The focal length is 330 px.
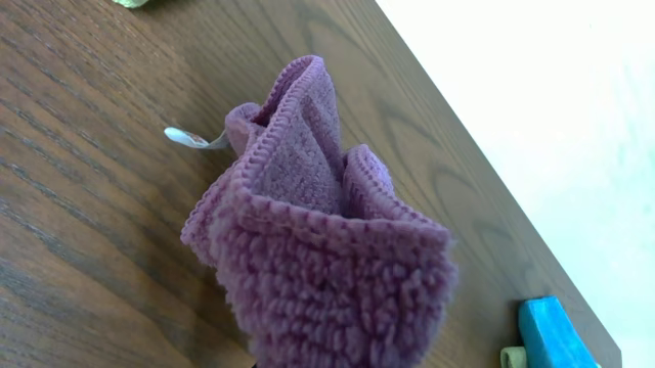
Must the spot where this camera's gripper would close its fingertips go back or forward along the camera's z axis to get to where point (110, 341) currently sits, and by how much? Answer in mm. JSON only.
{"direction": "forward", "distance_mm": 56}

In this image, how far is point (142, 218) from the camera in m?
0.169

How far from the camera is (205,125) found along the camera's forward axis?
0.650 ft

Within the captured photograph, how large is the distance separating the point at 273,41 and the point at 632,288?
2.466 feet

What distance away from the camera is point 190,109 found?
0.194 meters

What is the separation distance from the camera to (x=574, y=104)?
14.88 inches

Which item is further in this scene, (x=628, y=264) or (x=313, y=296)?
(x=628, y=264)

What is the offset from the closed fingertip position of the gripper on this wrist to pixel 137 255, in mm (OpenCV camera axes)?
(-95, 1, 69)

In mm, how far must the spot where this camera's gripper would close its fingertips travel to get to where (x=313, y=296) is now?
31

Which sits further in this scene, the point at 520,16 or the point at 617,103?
the point at 617,103

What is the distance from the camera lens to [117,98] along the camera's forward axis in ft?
0.556

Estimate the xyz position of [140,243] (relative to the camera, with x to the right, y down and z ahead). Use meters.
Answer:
(-0.095, 0.030, 0.166)

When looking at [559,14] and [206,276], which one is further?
[559,14]

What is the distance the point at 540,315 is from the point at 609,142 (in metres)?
0.243

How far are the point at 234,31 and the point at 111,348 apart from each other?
0.642ft

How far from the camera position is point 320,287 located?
6.7 cm

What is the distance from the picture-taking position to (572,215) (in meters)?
0.503

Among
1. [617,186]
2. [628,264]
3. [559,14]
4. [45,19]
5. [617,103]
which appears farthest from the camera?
[628,264]

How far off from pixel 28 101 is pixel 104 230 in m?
0.066

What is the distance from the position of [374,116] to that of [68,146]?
8.91 inches

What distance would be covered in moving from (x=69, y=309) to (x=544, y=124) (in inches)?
18.74

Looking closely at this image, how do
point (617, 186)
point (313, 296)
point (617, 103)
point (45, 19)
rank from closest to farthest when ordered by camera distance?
1. point (313, 296)
2. point (45, 19)
3. point (617, 103)
4. point (617, 186)

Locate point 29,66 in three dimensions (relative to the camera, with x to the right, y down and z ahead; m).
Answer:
(-0.136, -0.053, 0.148)

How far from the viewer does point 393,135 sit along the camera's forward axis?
1.045ft

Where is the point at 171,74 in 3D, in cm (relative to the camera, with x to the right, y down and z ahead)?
(-9.1, -6.3, 19.0)

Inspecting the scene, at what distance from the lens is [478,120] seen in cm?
41.8

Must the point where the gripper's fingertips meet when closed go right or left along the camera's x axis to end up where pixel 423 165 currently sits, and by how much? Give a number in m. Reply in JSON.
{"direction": "right", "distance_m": 0.097}
